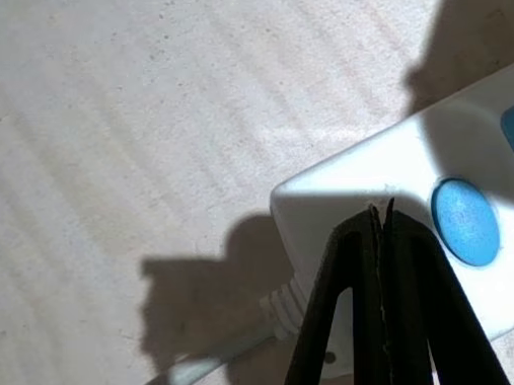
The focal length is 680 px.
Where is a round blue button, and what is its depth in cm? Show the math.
Location: (458, 203)
Endpoints: (445, 180), (487, 264)
Apparent span = √((487 − 445)² + (264 − 180)²) = 94 px
True span ≈ 2.3 cm
Distance = focal length × true span ÷ apparent span = 680 × 2.3 ÷ 94 = 16.6 cm
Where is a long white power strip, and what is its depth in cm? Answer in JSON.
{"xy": [445, 147], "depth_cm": 16.3}
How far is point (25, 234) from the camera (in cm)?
21.0
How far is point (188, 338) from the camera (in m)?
0.206
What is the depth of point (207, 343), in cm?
20.5
